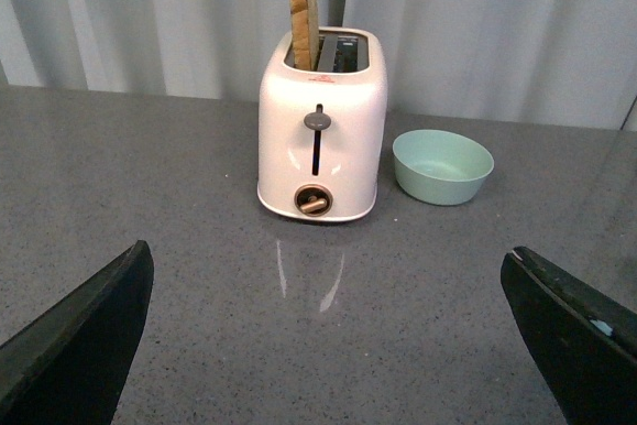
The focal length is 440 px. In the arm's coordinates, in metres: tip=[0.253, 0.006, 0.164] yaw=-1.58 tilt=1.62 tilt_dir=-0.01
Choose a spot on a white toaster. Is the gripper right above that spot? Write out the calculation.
White toaster: at (322, 116)
Where the gripper would land: below the image
Error right in the image ≈ 0.028 m
Error up in the image ≈ 0.284 m
Image right, in the arm's axes = (cos(yaw), sin(yaw)) = (cos(-1.58), sin(-1.58)) = (-0.009, -1.000)
Image up, in the arm's axes = (-sin(yaw), cos(yaw)) = (1.000, -0.009)
Move = error right × image right + error up × image up = 0.028 × (-0.009, -1.000) + 0.284 × (1.000, -0.009) = (0.284, -0.031) m
Goal = tip + move = (0.253, 0.006) + (0.284, -0.031) = (0.537, -0.025) m
Distance to move = √(0.284² + (-0.031)²) = 0.286 m
Lined up (within 0.02 m)? 0.286 ≥ 0.02, so no
